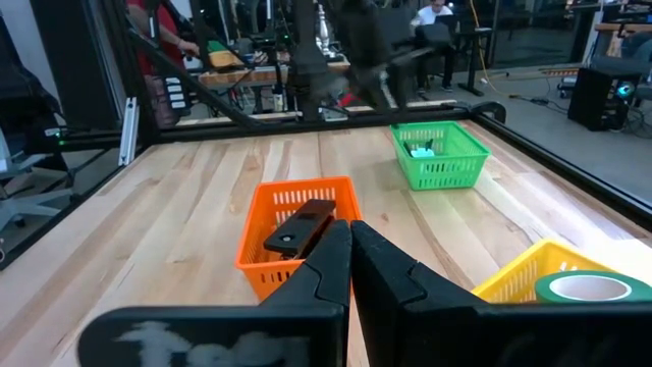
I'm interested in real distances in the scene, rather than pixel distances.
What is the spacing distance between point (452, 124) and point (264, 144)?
0.361 metres

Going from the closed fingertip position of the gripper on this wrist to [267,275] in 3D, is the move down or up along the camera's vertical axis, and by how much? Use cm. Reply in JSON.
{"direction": "down", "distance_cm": 5.3}

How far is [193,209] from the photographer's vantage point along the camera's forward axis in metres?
0.462

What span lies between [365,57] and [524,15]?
3.999 m

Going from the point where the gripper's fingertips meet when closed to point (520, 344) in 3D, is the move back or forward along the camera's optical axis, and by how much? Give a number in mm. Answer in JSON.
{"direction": "back", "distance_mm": 74}

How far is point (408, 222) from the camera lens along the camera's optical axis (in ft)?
1.325

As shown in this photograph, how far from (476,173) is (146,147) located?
644mm

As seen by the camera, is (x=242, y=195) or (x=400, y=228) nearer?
(x=400, y=228)

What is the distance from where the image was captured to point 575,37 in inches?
137.35

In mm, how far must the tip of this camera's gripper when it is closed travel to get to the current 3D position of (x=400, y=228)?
298

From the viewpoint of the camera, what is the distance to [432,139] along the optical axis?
57.8cm

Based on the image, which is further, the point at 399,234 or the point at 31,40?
the point at 31,40

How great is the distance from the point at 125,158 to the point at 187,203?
9.74 inches

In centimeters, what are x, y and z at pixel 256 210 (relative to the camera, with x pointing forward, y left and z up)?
(33.8, 7.0, -2.6)

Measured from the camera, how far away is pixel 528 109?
2.990 metres

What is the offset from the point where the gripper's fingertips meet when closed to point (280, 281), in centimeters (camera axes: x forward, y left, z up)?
(15.4, 4.6, -5.9)

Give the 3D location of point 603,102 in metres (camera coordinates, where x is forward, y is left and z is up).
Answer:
(2.436, -2.068, 0.609)

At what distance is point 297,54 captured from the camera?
63.7 cm

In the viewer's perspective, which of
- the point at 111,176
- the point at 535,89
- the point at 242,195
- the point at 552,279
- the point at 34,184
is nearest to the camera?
the point at 552,279

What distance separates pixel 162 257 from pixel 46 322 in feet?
0.364

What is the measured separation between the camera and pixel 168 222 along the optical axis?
1.430 feet

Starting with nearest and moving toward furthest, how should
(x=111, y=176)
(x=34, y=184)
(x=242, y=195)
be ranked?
(x=242, y=195), (x=111, y=176), (x=34, y=184)

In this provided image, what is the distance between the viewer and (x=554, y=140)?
2376 mm

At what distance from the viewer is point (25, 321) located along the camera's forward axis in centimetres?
30.5

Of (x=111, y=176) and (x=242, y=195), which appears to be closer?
(x=242, y=195)

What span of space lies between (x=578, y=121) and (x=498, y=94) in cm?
87.0

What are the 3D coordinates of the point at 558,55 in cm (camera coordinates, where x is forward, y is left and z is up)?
(357.8, -254.7, 140.6)
